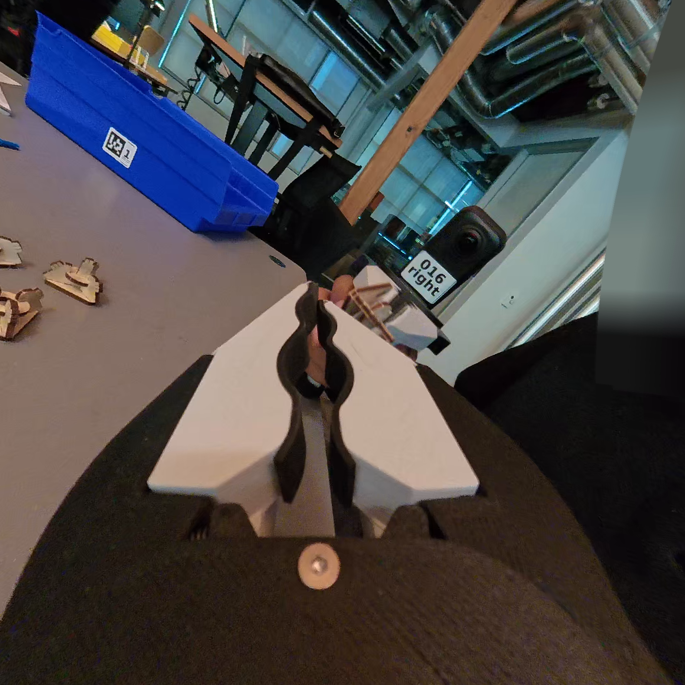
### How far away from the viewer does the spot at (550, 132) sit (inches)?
131.0 inches

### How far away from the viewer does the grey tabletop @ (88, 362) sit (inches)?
7.0 inches

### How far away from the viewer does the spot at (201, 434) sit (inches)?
2.9 inches

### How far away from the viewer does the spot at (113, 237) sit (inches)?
11.7 inches

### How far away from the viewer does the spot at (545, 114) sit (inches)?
138.4 inches

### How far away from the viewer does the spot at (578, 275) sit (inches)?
109.3 inches

